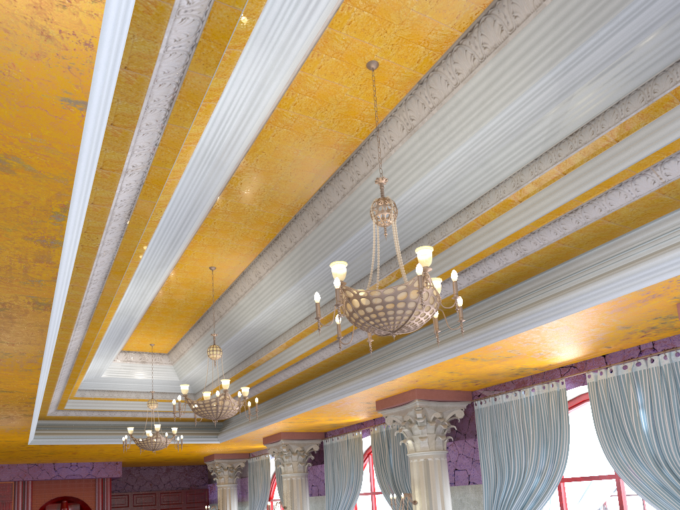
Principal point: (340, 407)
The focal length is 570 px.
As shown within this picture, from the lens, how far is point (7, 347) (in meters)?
4.92

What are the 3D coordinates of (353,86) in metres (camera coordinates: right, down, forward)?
(0.11, -2.51, 4.44)

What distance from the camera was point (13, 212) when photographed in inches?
108

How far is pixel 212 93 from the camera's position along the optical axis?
3.25 m

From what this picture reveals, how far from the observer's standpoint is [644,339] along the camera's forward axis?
6041mm

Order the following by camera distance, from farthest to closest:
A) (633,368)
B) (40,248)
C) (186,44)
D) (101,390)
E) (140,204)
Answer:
(101,390) → (633,368) → (140,204) → (40,248) → (186,44)

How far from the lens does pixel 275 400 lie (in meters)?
11.2

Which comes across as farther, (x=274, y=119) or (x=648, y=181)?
(x=274, y=119)

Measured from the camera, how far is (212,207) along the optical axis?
6.11 m

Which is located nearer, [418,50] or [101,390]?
[418,50]

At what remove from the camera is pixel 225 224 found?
648 cm

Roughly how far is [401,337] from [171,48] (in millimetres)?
5168

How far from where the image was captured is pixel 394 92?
4.53m

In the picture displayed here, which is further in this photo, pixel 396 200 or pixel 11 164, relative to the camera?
pixel 396 200

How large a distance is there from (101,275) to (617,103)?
425 centimetres

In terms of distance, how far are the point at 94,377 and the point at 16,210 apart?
9.23 metres

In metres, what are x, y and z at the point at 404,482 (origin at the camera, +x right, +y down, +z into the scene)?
(1.11, 1.29, 9.85)

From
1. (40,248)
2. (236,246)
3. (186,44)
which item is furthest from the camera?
(236,246)

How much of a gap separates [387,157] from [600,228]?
1.90 m

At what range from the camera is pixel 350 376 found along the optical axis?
832 cm

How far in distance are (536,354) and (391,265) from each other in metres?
1.95

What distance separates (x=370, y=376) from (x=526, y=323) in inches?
106

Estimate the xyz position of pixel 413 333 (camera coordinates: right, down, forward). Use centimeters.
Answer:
(94, -96, 726)
